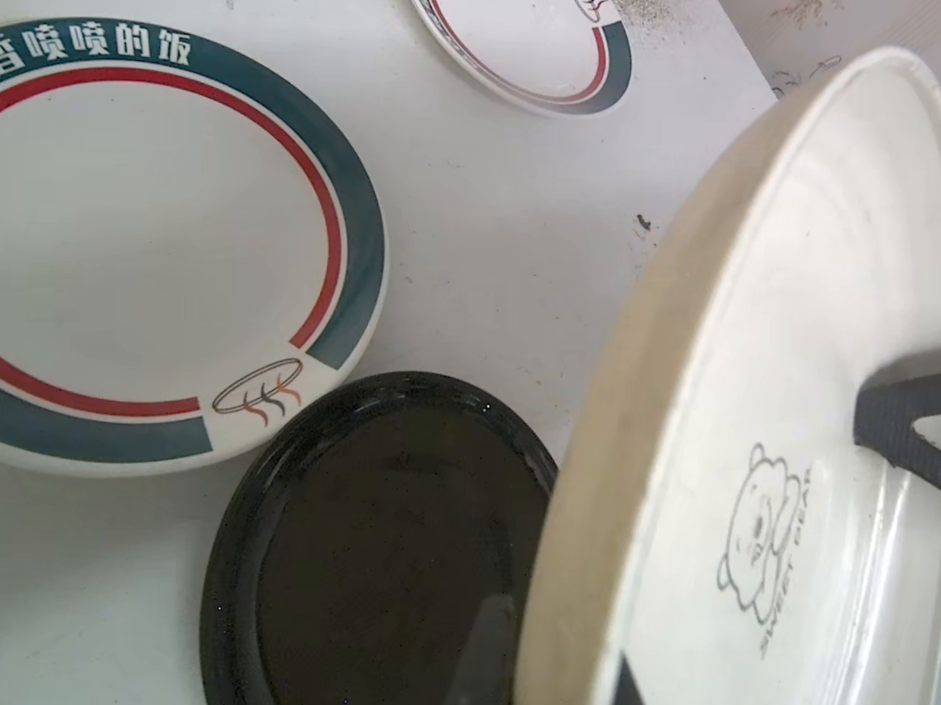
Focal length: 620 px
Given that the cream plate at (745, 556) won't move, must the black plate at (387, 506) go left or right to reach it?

right

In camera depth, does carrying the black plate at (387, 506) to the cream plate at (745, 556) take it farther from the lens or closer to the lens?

closer

